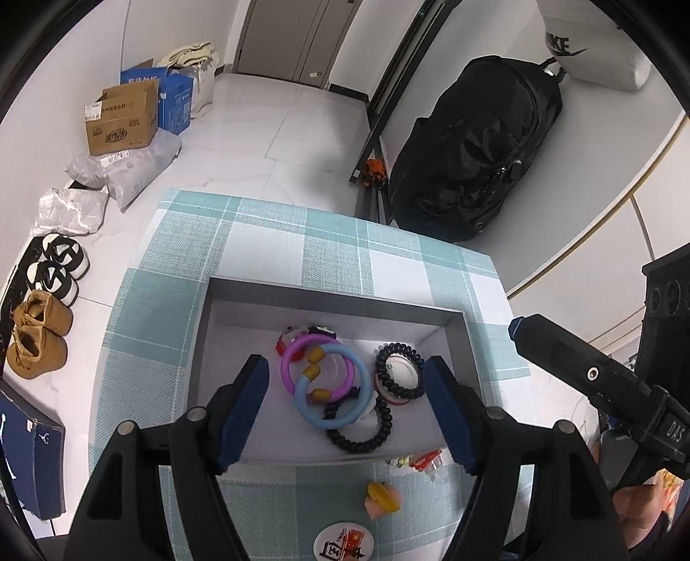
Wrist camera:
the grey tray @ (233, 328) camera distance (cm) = 18.3
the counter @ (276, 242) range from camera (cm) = 24.4
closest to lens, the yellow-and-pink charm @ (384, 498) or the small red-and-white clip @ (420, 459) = yellow-and-pink charm
